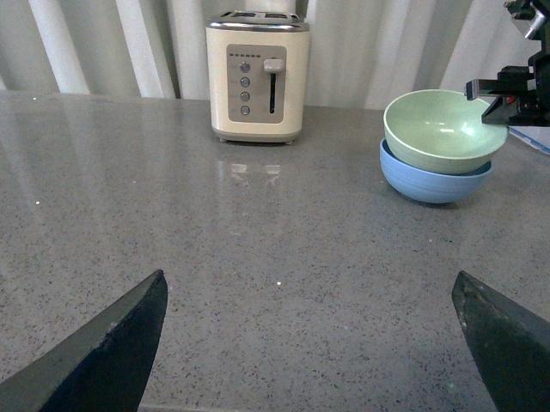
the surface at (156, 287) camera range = 0.091 metres.
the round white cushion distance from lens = No round white cushion in this image.
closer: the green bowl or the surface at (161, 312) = The surface at (161, 312).
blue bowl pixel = (430, 182)
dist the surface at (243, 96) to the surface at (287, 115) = 0.072 metres.
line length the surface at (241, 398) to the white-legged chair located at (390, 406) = Not found.
